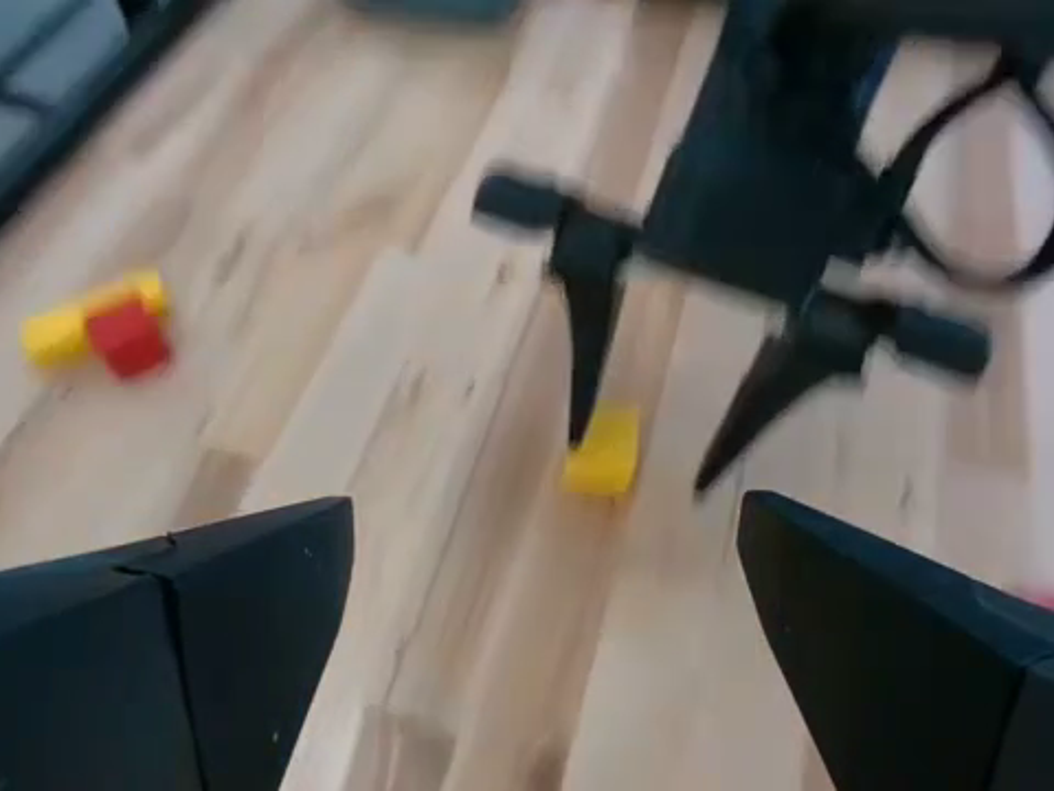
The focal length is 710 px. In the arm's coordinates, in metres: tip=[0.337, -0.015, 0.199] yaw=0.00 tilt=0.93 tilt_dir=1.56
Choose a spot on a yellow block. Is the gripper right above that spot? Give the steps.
Yellow block: pixel (598, 469)
Going straight down, the gripper lands at: (502, 736)
Offset right in the picture ≈ 0.044 m
Offset up in the picture ≈ 0.106 m
Picture right, in the arm's axes = (cos(yaw), sin(yaw)) = (cos(0.00), sin(0.00)) = (1.000, 0.000)
Picture up, in the arm's axes = (-sin(yaw), cos(yaw)) = (0.000, 1.000)
Move = offset right * picture right + offset up * picture up = 0.044 * (1.000, 0.000) + 0.106 * (0.000, 1.000) = (0.044, 0.106) m
Goal = tip + move = (0.337, -0.015) + (0.044, 0.106) = (0.381, 0.091) m
Distance to move = sqrt(0.044^2 + 0.106^2) = 0.115 m
Lined up (within 0.02 m)? 0.115 >= 0.02, so no
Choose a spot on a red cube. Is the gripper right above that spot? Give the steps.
Red cube: pixel (126, 328)
Going straight down, the gripper lands at: (502, 736)
Offset right in the picture ≈ -0.186 m
Offset up in the picture ≈ 0.184 m
Picture right, in the arm's axes = (cos(yaw), sin(yaw)) = (cos(0.00), sin(0.00)) = (1.000, 0.000)
Picture up, in the arm's axes = (-sin(yaw), cos(yaw)) = (0.000, 1.000)
Move = offset right * picture right + offset up * picture up = -0.186 * (1.000, 0.000) + 0.184 * (0.000, 1.000) = (-0.186, 0.184) m
Goal = tip + move = (0.337, -0.015) + (-0.186, 0.184) = (0.151, 0.169) m
Distance to move = sqrt((-0.186)^2 + 0.184^2) = 0.262 m
Lined up (within 0.02 m)? 0.262 >= 0.02, so no
